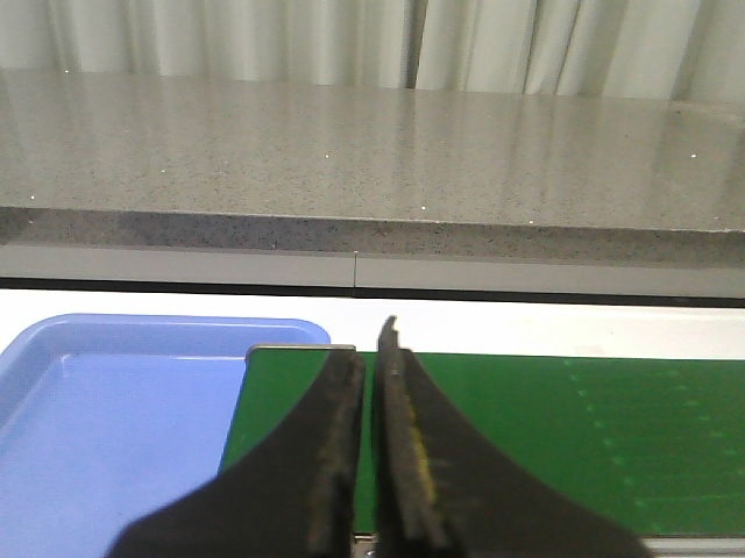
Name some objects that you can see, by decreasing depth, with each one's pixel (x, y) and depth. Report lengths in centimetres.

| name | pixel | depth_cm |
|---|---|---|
| blue plastic tray | [106, 421] | 44.4 |
| green tray | [655, 448] | 35.4 |

